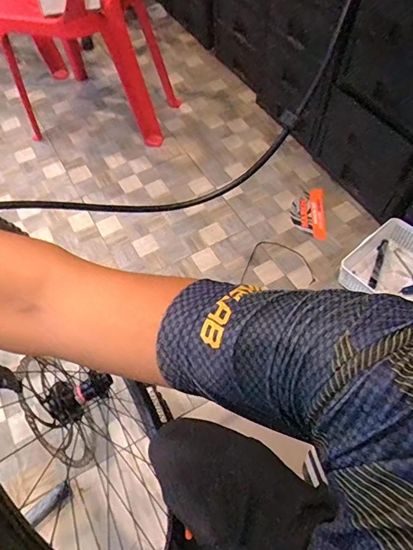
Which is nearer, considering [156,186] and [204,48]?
[156,186]

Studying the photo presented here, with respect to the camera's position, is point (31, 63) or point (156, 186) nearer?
point (156, 186)

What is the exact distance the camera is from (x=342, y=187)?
1352mm

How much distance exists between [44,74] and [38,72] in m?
0.034

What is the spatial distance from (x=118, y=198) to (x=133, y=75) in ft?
1.274

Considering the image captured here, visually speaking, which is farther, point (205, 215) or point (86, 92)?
point (86, 92)

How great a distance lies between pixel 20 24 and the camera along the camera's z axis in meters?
1.196

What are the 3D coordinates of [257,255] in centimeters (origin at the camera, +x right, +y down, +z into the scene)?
(14.7, -5.7, 120.0)

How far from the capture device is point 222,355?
25.9 centimetres

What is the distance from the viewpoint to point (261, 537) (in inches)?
22.23

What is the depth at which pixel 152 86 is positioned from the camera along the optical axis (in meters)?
1.647

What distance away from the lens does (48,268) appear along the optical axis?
283 mm

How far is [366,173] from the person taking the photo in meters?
1.263

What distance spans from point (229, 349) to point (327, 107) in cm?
115.0

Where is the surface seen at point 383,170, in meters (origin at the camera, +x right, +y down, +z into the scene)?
(0.509, -0.301, 1.196)

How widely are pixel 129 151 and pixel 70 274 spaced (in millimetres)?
1288

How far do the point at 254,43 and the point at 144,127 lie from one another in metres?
0.516

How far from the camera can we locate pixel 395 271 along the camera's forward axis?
1.117 meters

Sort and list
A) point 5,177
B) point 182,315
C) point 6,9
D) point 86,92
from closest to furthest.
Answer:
point 182,315 < point 6,9 < point 5,177 < point 86,92

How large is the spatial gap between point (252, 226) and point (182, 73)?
933mm

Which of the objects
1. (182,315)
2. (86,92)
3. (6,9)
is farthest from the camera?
(86,92)

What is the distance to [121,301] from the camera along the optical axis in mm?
270

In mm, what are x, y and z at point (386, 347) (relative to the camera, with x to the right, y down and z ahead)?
(97, 40, 225)
